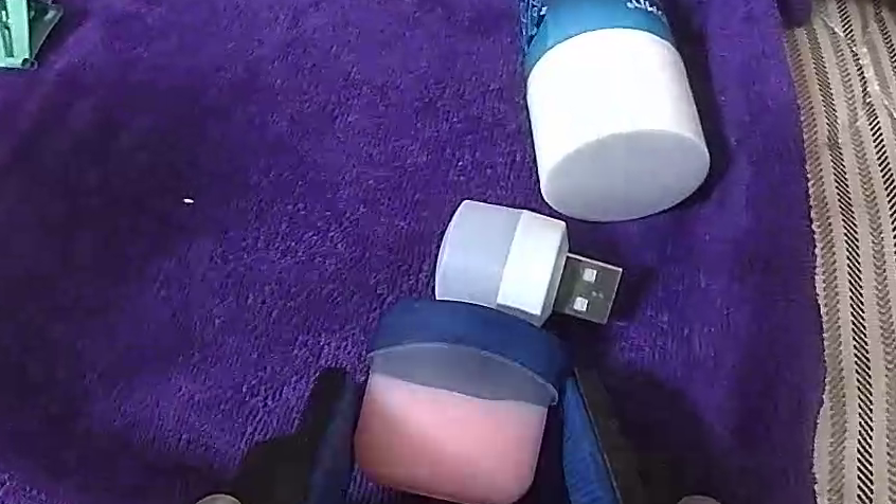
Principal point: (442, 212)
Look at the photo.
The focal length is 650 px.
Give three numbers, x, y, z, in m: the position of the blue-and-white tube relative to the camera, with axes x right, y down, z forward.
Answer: 0.028, -0.033, 0.126
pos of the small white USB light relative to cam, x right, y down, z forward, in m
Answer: 0.011, 0.009, 0.118
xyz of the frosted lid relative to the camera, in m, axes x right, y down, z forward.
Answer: 0.001, 0.025, 0.110
